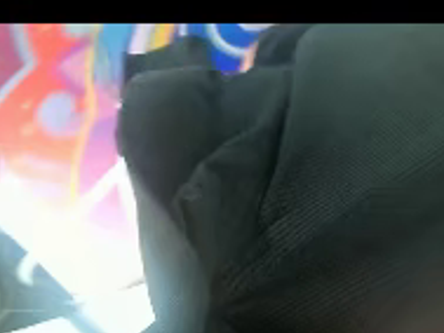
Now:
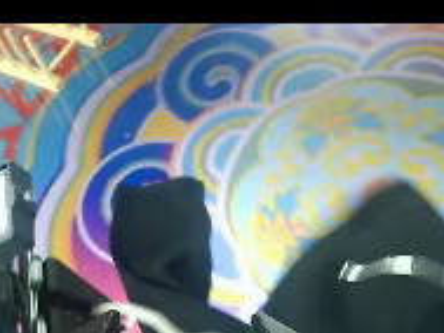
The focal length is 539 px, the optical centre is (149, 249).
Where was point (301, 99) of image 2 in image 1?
out of view
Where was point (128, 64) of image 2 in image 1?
out of view
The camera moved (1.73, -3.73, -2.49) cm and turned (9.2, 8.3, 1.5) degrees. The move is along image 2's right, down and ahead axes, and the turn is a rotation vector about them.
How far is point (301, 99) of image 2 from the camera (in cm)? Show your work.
Same point in image 1: out of view, so can't triangulate
Depth: about 74.2 cm
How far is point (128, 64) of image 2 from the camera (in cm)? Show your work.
Same point in image 1: out of view, so can't triangulate
Depth: about 83.7 cm
